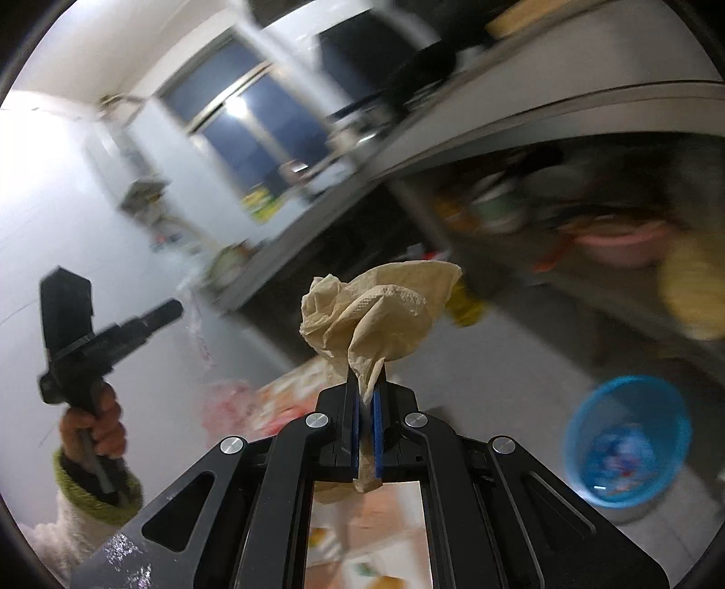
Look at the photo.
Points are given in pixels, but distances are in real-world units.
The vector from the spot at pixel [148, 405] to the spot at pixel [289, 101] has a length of 189.9 cm.
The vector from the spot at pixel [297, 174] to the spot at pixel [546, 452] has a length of 161.3 cm.
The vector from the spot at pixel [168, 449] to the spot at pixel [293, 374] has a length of 43.6 cm.
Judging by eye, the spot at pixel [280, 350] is 141.7 cm from the camera.
